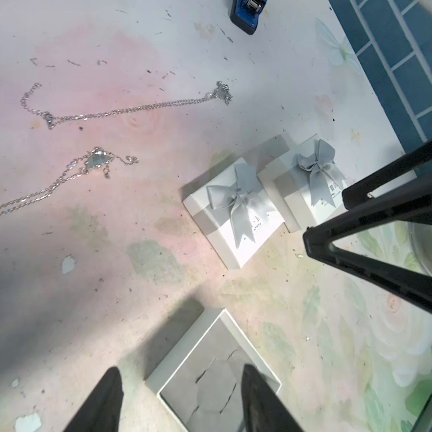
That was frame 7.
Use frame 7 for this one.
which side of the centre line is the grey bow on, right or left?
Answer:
Right.
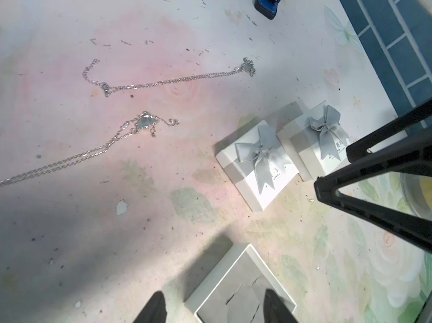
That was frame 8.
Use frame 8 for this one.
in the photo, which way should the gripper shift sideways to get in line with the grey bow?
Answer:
Right.
